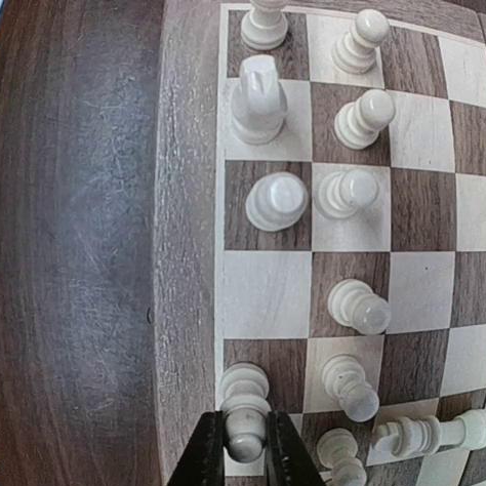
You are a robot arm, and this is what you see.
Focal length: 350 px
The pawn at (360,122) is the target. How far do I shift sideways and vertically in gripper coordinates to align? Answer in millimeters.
35 to the right, 82 up
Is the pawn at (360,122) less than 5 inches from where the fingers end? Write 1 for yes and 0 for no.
1
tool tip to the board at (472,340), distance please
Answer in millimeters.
100
